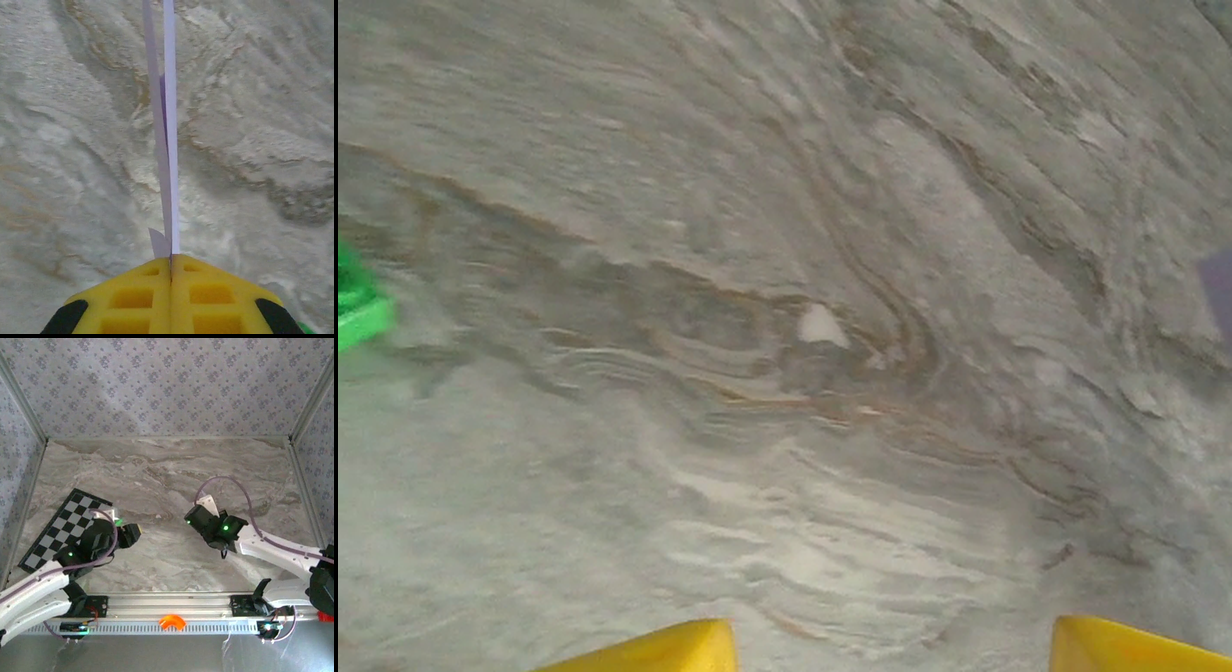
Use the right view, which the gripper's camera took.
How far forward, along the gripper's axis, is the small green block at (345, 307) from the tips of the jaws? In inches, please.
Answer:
I'd say 3.4 in.
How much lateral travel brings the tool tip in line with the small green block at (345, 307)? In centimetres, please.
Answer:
That's 13.2 cm to the left.
